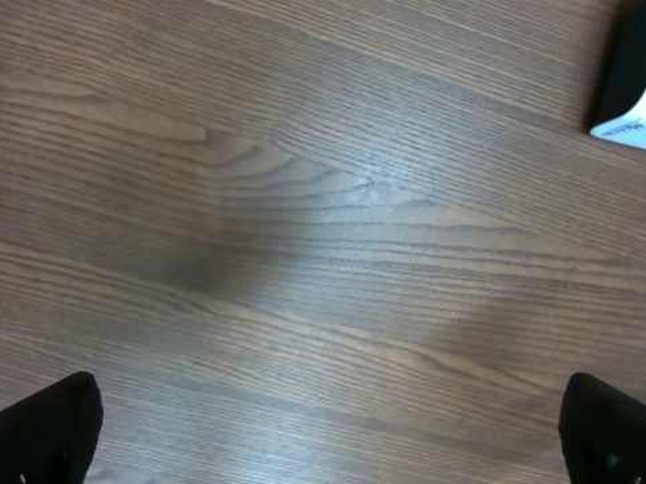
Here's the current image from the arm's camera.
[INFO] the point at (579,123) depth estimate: 36.7 centimetres
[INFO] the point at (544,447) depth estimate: 40.4 centimetres
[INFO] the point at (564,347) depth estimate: 39.3 centimetres
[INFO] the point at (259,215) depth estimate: 34.1 centimetres
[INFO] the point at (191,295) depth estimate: 34.1 centimetres
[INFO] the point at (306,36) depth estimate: 32.9 centimetres
